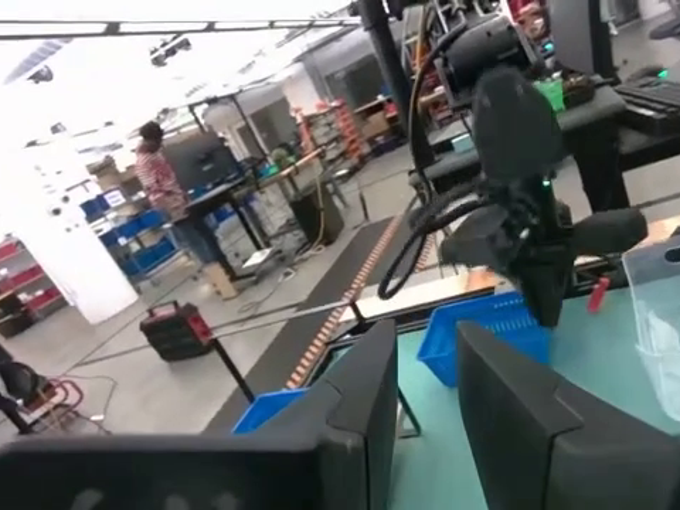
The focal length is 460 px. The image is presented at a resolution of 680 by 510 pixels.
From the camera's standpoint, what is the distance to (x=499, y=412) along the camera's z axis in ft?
0.233

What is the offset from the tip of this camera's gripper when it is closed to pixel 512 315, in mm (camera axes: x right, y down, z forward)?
(206, 59, 475)

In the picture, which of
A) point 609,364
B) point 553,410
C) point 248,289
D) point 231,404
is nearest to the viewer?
point 553,410

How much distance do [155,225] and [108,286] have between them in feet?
2.728

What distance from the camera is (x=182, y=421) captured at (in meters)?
2.722

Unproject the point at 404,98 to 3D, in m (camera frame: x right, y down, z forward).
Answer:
(0.145, -0.345, 1.005)

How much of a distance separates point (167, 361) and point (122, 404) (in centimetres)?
44.4

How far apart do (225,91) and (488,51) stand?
5366 mm

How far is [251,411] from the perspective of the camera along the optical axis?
532 millimetres

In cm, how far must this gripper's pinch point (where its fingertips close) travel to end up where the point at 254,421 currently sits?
46.9

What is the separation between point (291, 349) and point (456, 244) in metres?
2.613

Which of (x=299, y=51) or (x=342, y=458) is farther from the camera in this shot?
(x=299, y=51)

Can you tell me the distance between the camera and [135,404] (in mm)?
3254

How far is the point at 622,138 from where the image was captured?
2.833ft

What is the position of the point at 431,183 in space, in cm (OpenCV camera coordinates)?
(20.9, -16.2, 102.8)

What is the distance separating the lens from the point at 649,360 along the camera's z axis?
35.5 cm

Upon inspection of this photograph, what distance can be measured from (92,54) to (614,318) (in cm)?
548.9

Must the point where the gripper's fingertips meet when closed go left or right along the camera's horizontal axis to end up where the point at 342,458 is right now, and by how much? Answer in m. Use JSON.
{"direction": "left", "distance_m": 0.021}

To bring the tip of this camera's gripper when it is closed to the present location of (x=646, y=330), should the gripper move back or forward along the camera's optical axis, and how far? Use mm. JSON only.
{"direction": "forward", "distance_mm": 336}

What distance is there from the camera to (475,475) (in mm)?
426

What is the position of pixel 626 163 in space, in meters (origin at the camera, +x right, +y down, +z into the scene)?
(0.560, -0.179, 0.840)

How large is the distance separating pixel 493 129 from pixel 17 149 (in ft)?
17.457

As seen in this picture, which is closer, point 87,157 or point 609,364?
point 609,364

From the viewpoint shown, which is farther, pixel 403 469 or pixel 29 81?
pixel 29 81

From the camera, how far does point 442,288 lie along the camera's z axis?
31.12 inches

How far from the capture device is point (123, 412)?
3197mm

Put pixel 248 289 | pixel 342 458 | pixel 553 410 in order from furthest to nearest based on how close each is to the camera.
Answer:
pixel 248 289 → pixel 553 410 → pixel 342 458
